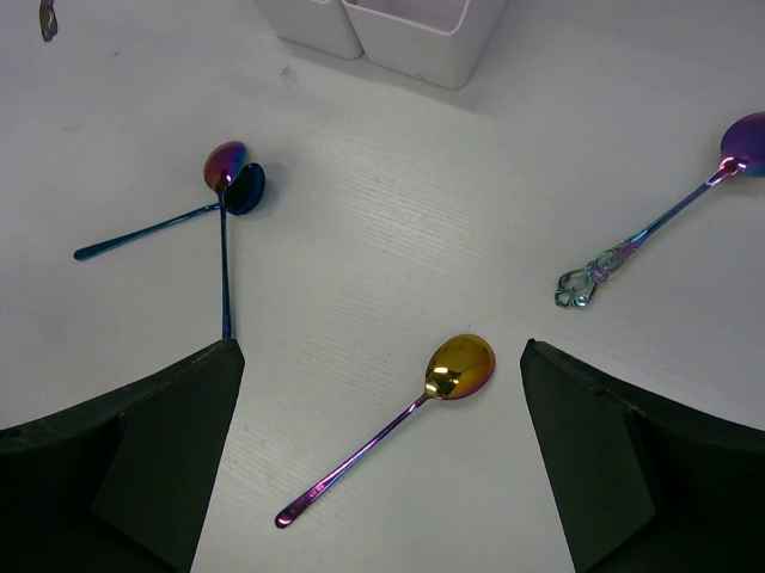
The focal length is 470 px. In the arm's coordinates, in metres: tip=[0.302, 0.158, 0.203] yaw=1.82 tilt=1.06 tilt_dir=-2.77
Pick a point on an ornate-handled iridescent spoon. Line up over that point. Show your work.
Ornate-handled iridescent spoon: at (742, 146)
Going straight down, the gripper lands at: (440, 363)
Gap right in the image ~ 0.201 m
Gap up in the image ~ 0.137 m
Image right, in the arm's axes = (cos(yaw), sin(yaw)) = (cos(1.82), sin(1.82)) = (-0.247, 0.969)
Image up, in the arm's axes = (-sin(yaw), cos(yaw)) = (-0.969, -0.247)
Move = gap right * image right + gap up * image up = 0.201 * (-0.247, 0.969) + 0.137 * (-0.969, -0.247) = (-0.182, 0.161) m
Goal = tip + move = (0.302, 0.158) + (-0.182, 0.161) = (0.120, 0.319) m
Length of the move = sqrt((-0.182)**2 + 0.161**2) = 0.243 m
Lined up before moving (within 0.02 m)? 0.243 >= 0.02, so no
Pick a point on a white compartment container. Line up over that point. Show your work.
White compartment container: at (432, 41)
Going straight down, the gripper lands at: (440, 363)
Gap right in the image ~ 0.006 m
Gap up in the image ~ 0.217 m
Image right, in the arm's axes = (cos(yaw), sin(yaw)) = (cos(1.82), sin(1.82)) = (-0.247, 0.969)
Image up, in the arm's axes = (-sin(yaw), cos(yaw)) = (-0.969, -0.247)
Move = gap right * image right + gap up * image up = 0.006 * (-0.247, 0.969) + 0.217 * (-0.969, -0.247) = (-0.212, -0.048) m
Goal = tip + move = (0.302, 0.158) + (-0.212, -0.048) = (0.090, 0.110) m
Length of the move = sqrt((-0.212)**2 + (-0.048)**2) = 0.217 m
Lined up before moving (within 0.02 m)? 0.217 >= 0.02, so no
